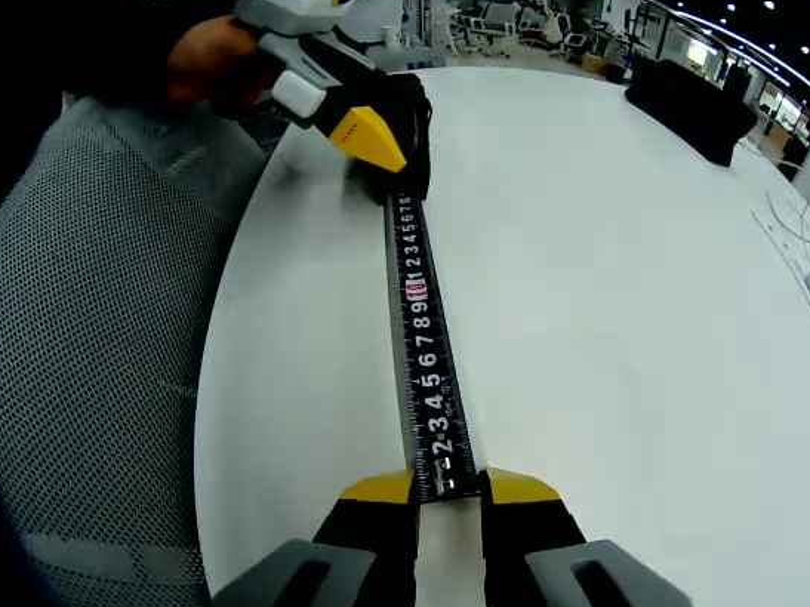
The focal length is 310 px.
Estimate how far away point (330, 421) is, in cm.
13.9
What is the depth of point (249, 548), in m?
0.103
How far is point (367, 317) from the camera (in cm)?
16.8
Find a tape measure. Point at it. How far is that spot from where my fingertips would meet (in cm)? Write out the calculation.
Where the fingertips would meet: pixel (448, 467), depth ≈ 12.5 cm
Tape measure: pixel (439, 441), depth ≈ 12.2 cm
Forward = object depth - fingertip depth = 12.2 - 12.5 = -0.3 cm
Right of the fingertips ≈ -0.4 cm
Down from the fingertips ≈ -1.3 cm
Straight-line distance = sqrt(forward^2 + right^2 + down^2) = sqrt((-0.3)^2 + (-0.4)^2 + (-1.3)^2) = 1.4 cm
